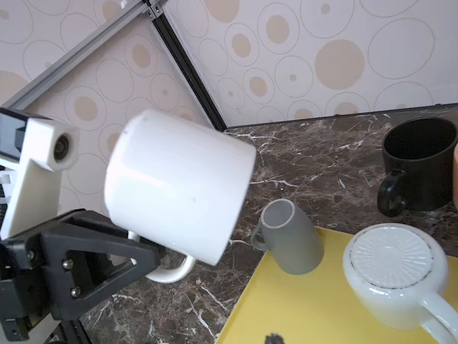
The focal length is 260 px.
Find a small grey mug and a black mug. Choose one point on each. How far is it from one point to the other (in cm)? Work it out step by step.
Small grey mug: at (285, 226), depth ≈ 35.4 cm
Black mug: at (418, 144), depth ≈ 37.1 cm
Offset in the image plane ≈ 22.9 cm
Depth offset = 37.1 − 35.4 = 1.7 cm
Total distance = √(offset in the image plane² + depth offset²) = √(22.9² + 1.7²) = 23.0 cm
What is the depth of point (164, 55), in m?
0.788
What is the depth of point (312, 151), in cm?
57.9
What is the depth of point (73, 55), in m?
0.613
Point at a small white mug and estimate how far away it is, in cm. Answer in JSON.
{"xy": [393, 261], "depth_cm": 26.7}
